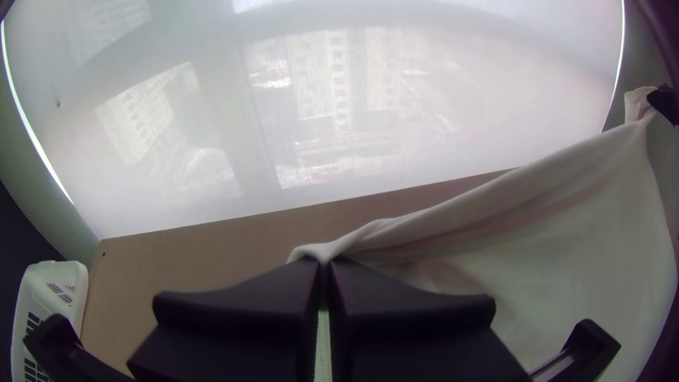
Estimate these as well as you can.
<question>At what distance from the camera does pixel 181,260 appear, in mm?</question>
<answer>205 millimetres.</answer>
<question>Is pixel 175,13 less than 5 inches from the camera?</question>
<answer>No.</answer>
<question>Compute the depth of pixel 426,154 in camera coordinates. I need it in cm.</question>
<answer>48.4 centimetres.</answer>
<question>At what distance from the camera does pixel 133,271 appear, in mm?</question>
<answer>198 millimetres.</answer>
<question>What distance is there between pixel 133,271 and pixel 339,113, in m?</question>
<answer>0.385 metres.</answer>
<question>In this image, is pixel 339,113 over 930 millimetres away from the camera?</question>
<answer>No.</answer>
